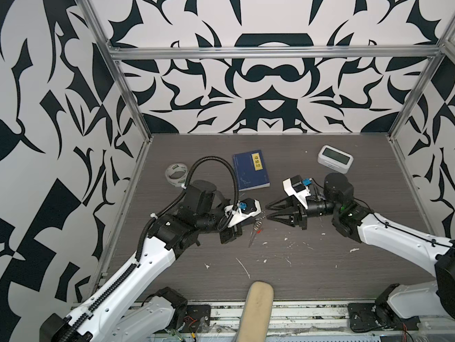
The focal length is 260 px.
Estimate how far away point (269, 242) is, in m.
0.901
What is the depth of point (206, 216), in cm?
61.6
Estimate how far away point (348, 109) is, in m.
1.183
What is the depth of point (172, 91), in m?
1.091
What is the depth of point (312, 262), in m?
0.863
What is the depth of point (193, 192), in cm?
56.7
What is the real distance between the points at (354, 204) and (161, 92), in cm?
87.5
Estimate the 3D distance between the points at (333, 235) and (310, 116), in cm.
54.5
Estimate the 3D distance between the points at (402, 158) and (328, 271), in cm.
68.1
